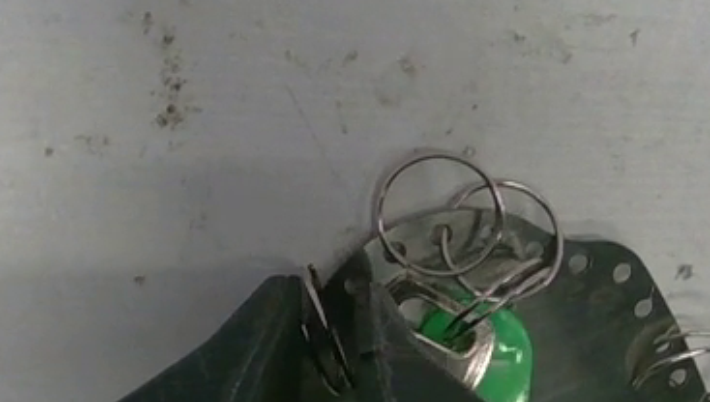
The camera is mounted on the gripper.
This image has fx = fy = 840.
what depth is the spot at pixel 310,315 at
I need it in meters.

~0.153 meters

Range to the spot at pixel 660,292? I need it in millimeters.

~171 millimeters

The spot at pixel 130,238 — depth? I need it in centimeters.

~14.2 centimeters

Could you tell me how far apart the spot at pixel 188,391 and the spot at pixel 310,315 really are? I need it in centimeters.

~6.3 centimeters

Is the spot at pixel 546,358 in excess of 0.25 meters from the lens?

no

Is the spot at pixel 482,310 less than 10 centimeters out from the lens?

no

